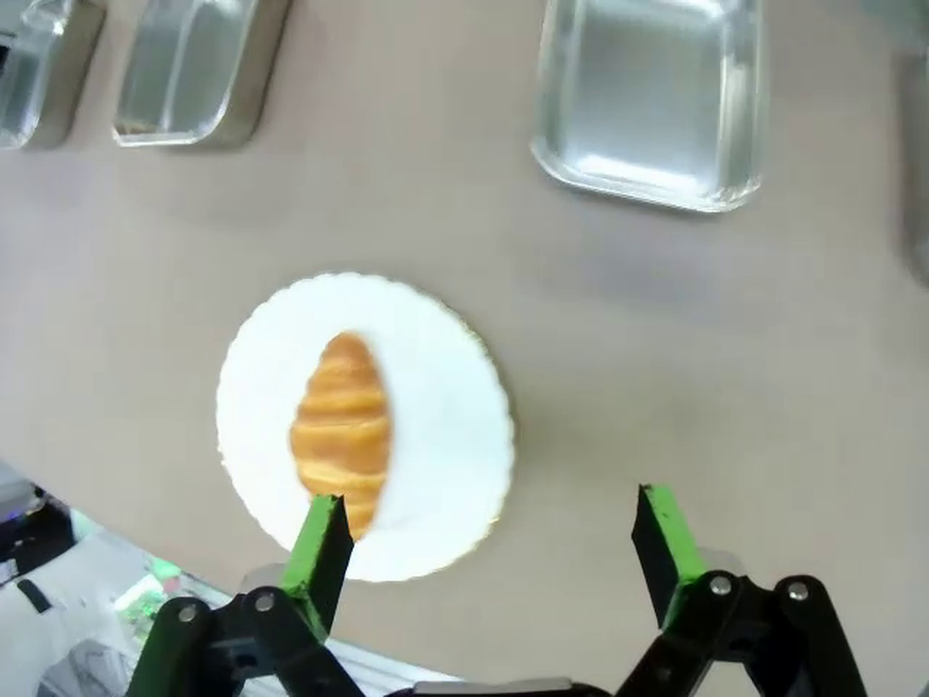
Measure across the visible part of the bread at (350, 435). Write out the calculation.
Real size ≈ 6.6 cm
Edges: (292, 427), (390, 441)
Size in pixels = √((390 − 292)² + (441 − 427)²) = 99 px
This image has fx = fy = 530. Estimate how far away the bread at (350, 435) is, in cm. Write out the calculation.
Depth = focal length × real size / size in pixels = 530 × 6.6 / 99 = 35.3 cm
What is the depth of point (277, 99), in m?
0.352
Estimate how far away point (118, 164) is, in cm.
38.8
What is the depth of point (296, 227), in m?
0.359
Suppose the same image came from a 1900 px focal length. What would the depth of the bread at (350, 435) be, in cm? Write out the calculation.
Depth = focal length × real size / size in pixels = 1900 × 6.6 / 99 = 126.7 cm
